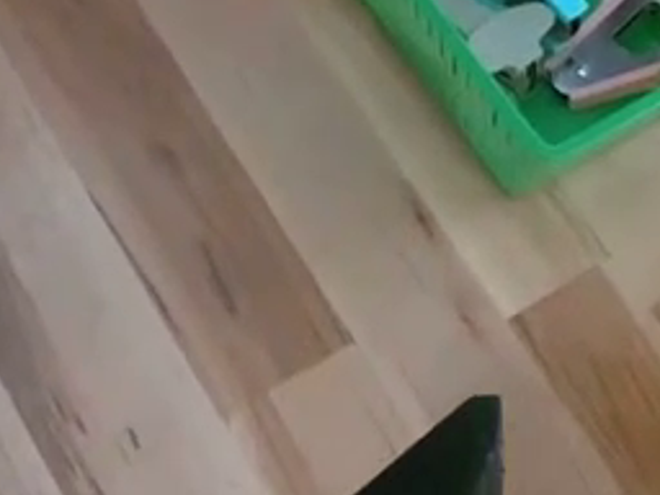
What's the range from the camera to the point at (540,388) in inches?
Answer: 10.0 inches.
how far away is the point at (465,436) from the camera in this shot
Answer in inches.
Answer: About 3.5 inches from the camera.
I want to know how far the point at (491,163) is from the camera. Answer in inches.
Answer: It's roughly 10.7 inches from the lens.
How far off is the point at (194,442) from whoever took this picture in inches?
Answer: About 9.8 inches.
